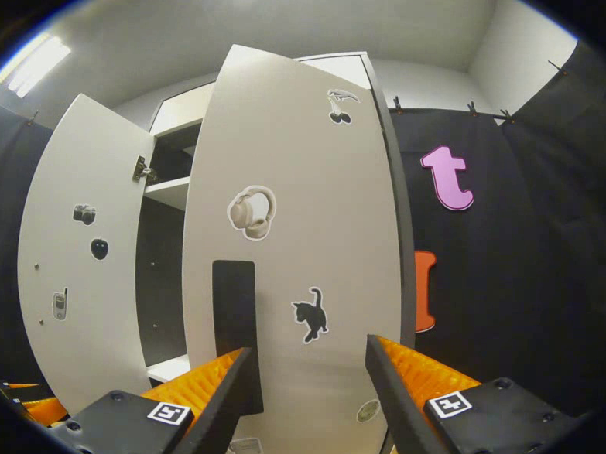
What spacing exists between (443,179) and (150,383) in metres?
1.078

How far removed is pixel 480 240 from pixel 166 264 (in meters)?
0.932

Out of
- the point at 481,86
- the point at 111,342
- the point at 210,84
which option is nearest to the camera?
the point at 111,342

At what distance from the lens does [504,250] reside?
25.54 inches

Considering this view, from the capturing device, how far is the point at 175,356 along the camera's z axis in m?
0.474

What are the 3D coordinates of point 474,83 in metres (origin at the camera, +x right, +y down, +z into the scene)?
(1.263, -1.244, 1.206)

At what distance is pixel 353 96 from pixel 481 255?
2.303ft

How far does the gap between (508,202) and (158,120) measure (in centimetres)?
113.9

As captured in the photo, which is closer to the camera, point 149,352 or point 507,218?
point 149,352

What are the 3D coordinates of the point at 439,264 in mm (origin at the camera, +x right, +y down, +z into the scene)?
(433, 131, 694)

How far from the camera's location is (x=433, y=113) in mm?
852

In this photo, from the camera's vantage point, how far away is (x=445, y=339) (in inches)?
24.90

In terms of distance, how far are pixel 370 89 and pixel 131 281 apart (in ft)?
1.957

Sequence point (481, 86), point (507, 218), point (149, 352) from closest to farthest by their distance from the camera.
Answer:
point (149, 352) < point (507, 218) < point (481, 86)

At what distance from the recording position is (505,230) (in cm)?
66.3

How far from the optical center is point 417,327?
65.2cm

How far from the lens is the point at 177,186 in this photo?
1.370ft

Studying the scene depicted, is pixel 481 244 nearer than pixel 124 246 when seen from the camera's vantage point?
No

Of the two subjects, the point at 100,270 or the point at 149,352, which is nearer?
the point at 100,270

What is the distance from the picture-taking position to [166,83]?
1.437 meters

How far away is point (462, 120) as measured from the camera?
0.810 m

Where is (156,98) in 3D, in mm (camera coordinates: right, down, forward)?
(-1141, -1170, 1453)

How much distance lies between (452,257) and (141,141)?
3.033 ft
